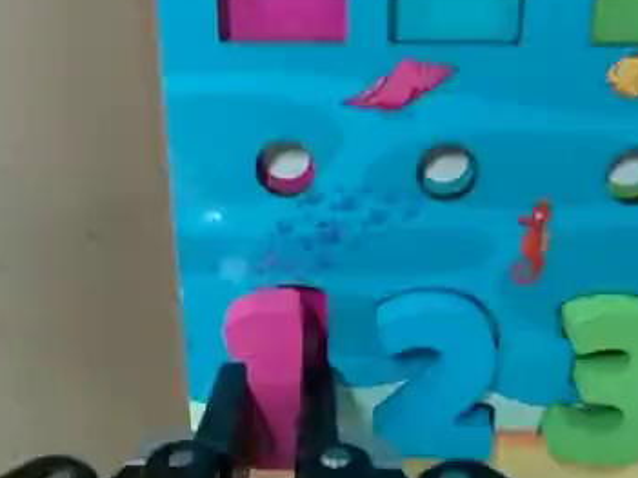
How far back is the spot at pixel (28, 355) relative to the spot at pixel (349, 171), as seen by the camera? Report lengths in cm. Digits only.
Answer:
3.1
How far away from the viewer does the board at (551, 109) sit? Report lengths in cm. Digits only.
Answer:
13.4
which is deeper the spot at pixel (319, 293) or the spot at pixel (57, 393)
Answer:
spot at pixel (57, 393)
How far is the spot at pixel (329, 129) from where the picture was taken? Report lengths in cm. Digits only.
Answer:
13.9
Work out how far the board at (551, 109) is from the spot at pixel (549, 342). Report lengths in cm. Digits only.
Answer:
5.1
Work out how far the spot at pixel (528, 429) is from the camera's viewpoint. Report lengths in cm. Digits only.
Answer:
16.3
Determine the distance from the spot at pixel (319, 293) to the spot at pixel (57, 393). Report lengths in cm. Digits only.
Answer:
7.3
